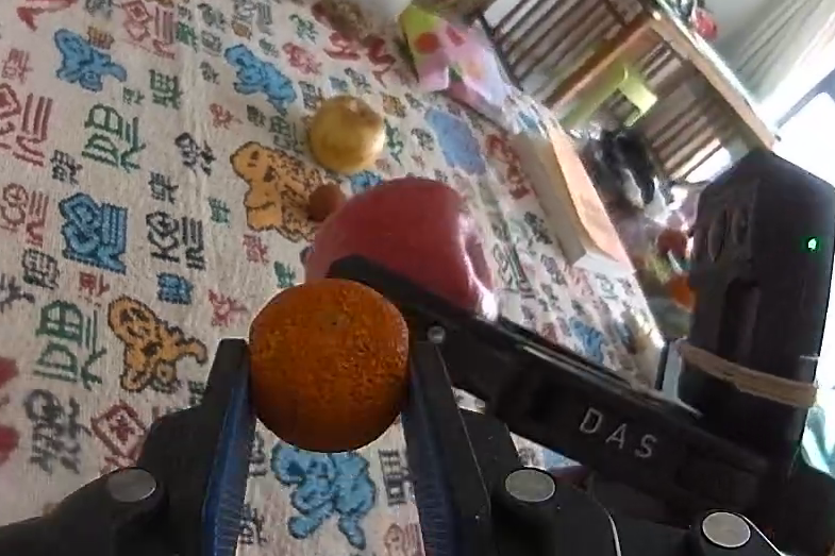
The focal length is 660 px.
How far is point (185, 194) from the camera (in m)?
0.443
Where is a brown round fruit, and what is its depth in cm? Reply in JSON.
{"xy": [329, 349], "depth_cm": 11.2}
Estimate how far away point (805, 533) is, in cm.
13.4
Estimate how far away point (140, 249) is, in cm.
39.2
